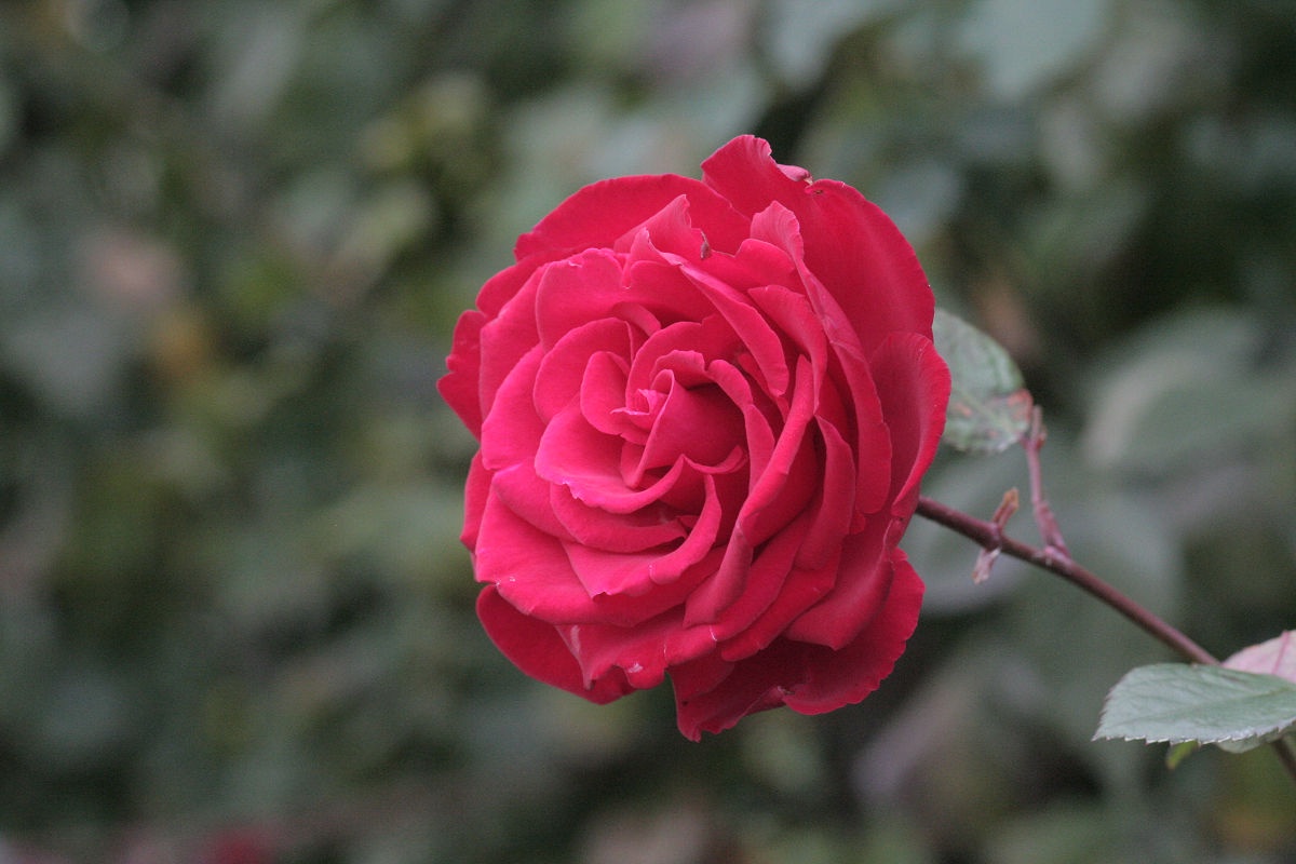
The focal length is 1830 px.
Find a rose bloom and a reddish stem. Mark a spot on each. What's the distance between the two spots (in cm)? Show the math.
Rose bloom: pixel (704, 442), depth ≈ 28.0 cm
Reddish stem: pixel (1063, 571), depth ≈ 28.7 cm
Difference across the image ≈ 6.0 cm
Depth difference = 28.7 − 28.0 = 0.7 cm
Straight-line distance = √(difference across the image² + depth difference²) = √(6.0² + 0.7²) = 6.0 cm
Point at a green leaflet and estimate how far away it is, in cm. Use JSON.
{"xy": [980, 389], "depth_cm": 32.3}
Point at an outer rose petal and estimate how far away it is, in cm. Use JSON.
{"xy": [801, 669], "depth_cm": 27.6}
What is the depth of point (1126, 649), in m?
0.43
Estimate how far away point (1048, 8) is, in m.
0.43
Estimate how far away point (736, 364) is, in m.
0.28
